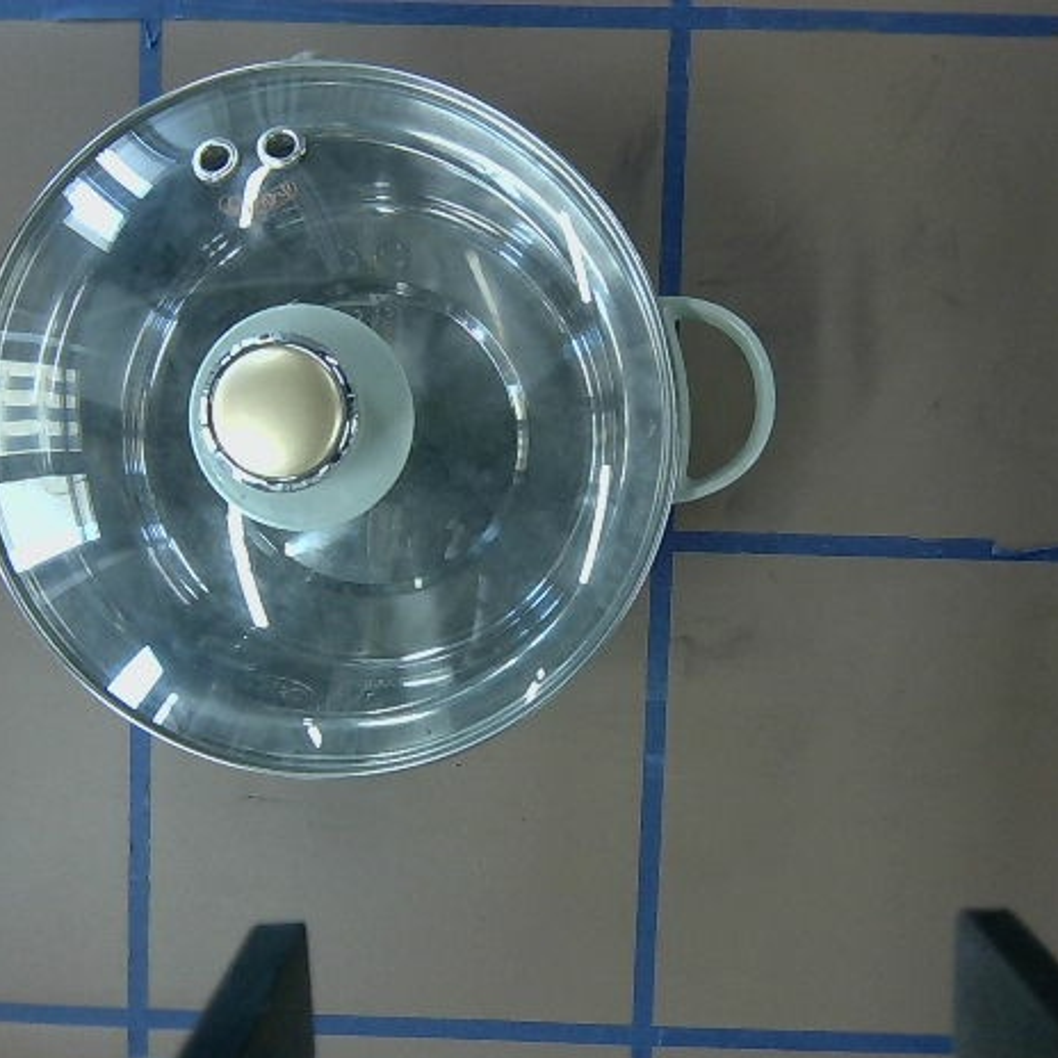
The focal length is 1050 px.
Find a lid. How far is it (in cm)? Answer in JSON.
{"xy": [324, 409], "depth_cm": 29.6}
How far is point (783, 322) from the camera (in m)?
0.482
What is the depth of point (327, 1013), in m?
0.506
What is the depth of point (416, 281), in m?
0.437
